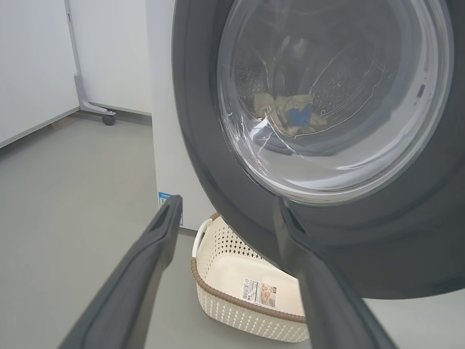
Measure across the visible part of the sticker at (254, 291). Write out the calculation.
Real size ≈ 7.8 cm
Opposite edges: (242, 288), (276, 297)
Apparent size = sqrt((276 - 242)^2 + (297 - 288)^2) = 35 px
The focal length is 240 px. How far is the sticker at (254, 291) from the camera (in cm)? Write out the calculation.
Distance = focal length * real size / apparent size = 240 * 7.8 / 35 = 53.5 cm
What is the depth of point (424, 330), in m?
0.51
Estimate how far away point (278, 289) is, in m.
0.56
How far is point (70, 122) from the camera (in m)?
1.23
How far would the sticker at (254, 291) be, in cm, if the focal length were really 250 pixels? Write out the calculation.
Distance = focal length * real size / apparent size = 250 * 7.8 / 35 = 55.7 cm
